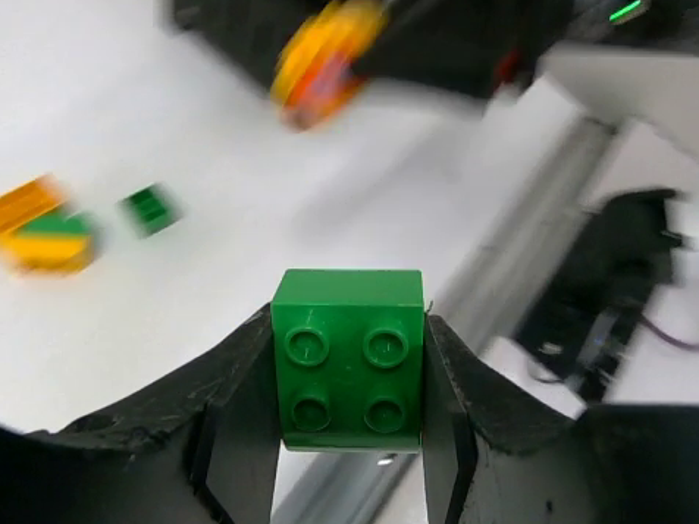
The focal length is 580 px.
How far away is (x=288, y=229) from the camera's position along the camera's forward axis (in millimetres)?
544

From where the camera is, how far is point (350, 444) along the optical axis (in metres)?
0.131

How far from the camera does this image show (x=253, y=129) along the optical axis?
22.88 inches

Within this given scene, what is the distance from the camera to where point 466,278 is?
0.576 m

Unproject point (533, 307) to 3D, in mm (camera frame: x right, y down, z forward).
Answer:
(185, 46, 570)

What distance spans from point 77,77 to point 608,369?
1.941 feet

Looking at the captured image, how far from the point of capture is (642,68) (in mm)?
694

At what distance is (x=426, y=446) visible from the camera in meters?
0.122

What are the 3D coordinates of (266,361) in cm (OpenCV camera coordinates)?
(-1.7, 2.0, 11.9)

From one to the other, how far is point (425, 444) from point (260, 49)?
0.494 metres

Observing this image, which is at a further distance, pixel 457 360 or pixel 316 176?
pixel 316 176

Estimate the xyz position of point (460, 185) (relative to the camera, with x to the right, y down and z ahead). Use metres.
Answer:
(0.120, -0.083, 0.619)

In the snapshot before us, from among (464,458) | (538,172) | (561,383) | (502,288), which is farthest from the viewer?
(538,172)

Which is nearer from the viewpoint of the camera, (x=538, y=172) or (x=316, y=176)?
(x=316, y=176)

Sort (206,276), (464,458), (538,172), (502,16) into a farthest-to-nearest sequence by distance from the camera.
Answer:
1. (538,172)
2. (206,276)
3. (502,16)
4. (464,458)

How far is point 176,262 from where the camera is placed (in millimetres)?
504

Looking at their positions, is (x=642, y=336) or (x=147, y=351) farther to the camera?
(x=642, y=336)

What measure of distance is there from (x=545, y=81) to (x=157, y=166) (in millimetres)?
491

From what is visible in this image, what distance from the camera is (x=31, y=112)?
529 millimetres

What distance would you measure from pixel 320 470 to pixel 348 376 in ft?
1.213

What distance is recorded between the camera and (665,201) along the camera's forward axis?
1.541 ft

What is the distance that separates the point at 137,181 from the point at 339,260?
7.74 inches

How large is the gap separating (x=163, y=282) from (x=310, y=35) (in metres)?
0.268
